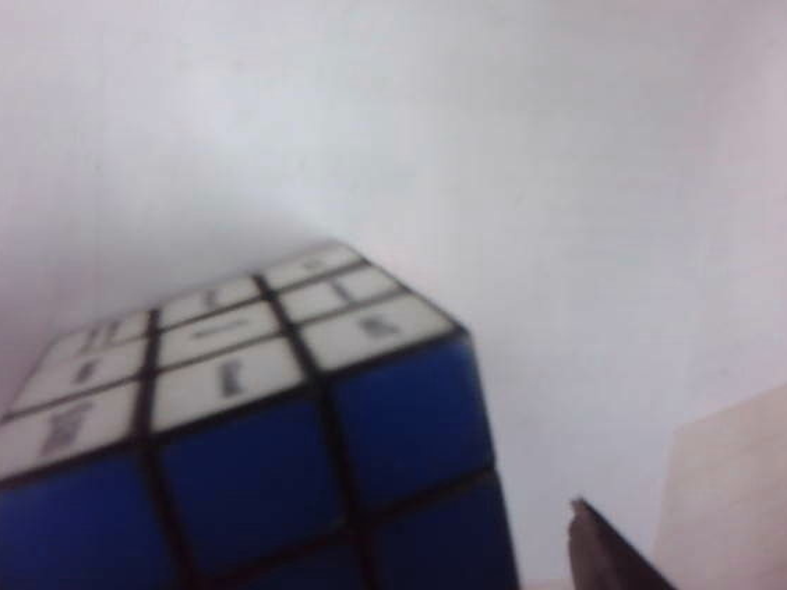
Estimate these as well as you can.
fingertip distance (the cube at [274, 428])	0.032 m.
